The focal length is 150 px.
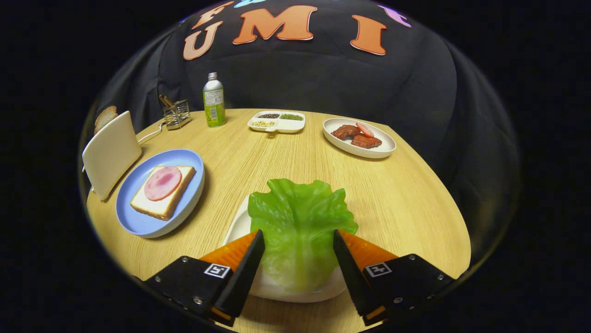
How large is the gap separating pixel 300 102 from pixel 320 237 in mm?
625

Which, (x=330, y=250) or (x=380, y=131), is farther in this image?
(x=380, y=131)

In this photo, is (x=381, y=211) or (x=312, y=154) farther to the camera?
(x=312, y=154)

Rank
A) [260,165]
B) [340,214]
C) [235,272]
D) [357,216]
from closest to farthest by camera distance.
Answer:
[235,272]
[340,214]
[357,216]
[260,165]

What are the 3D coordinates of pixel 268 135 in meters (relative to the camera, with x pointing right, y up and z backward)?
(-0.077, 0.107, -0.368)

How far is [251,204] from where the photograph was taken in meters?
0.159

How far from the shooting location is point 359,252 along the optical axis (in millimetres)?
95

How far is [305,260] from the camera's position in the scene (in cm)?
11.9

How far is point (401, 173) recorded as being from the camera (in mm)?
276

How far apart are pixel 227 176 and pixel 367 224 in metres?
0.235

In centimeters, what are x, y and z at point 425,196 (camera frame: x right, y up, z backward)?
(25.2, -5.5, -22.0)

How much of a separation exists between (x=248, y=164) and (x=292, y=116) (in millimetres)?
287

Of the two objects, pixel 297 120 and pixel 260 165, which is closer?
pixel 260 165

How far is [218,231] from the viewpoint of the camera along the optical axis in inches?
6.25

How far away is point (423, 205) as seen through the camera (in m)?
0.203

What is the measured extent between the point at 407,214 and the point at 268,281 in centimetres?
22.5

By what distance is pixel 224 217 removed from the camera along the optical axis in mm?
176

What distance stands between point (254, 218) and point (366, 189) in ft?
0.595

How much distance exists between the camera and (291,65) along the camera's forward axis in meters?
0.473

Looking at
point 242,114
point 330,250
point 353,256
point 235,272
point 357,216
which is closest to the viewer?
point 235,272

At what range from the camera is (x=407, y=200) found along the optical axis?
213mm

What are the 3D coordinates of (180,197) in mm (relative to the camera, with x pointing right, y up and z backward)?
(-179, -43, -174)

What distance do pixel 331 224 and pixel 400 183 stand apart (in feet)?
0.641
